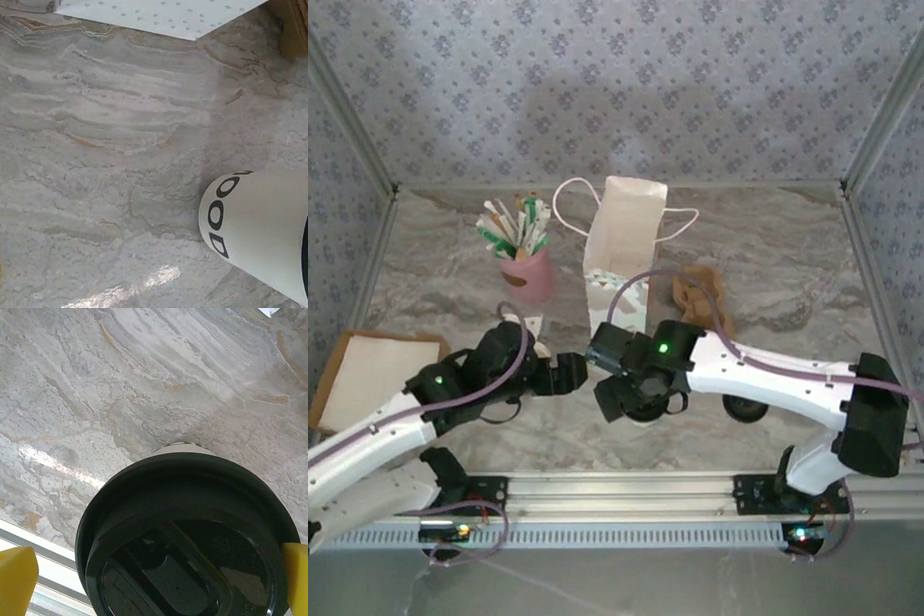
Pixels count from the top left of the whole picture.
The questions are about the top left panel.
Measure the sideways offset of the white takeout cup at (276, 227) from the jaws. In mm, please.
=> right by 64 mm
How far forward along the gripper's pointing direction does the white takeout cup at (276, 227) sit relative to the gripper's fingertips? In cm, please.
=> approximately 8.5 cm
